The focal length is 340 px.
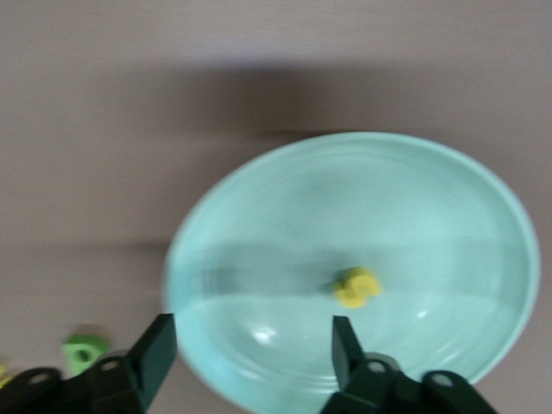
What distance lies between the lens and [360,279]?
0.195 m

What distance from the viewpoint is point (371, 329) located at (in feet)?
0.710

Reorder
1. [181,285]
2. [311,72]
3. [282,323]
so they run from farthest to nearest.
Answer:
[282,323] → [181,285] → [311,72]

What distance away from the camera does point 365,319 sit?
0.700ft

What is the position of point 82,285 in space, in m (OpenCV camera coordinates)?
(-0.124, 0.049, 0.210)

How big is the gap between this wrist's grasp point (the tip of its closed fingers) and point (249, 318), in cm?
5.0

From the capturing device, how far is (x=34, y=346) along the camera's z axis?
0.232 metres

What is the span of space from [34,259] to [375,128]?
0.702ft

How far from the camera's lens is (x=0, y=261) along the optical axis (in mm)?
203

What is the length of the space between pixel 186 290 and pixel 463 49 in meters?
0.185

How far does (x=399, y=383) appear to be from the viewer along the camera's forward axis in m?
0.107

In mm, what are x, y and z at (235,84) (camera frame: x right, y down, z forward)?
(-20, -60, 160)

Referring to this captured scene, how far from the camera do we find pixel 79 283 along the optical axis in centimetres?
20.9

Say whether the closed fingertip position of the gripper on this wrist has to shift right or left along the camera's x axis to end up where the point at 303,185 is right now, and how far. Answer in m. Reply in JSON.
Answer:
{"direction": "right", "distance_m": 0.024}

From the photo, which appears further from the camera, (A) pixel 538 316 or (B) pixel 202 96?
(A) pixel 538 316

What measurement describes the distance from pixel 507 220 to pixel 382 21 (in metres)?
0.113

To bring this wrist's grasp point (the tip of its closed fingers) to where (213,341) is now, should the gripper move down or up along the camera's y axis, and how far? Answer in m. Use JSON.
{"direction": "down", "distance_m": 0.024}

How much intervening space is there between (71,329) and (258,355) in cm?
12.9

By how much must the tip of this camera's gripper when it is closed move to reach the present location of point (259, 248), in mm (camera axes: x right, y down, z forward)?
(0, -36, 28)

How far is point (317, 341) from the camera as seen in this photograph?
8.70 inches

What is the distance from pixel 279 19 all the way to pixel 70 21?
0.311ft

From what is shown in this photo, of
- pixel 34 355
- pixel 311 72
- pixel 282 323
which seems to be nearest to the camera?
pixel 311 72

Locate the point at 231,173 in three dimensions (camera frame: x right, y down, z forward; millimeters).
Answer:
(-25, -18, 178)

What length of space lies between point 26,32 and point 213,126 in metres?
0.093

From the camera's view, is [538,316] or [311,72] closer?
[311,72]

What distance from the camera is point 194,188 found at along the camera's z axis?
18.2cm

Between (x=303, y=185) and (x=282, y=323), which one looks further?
(x=282, y=323)
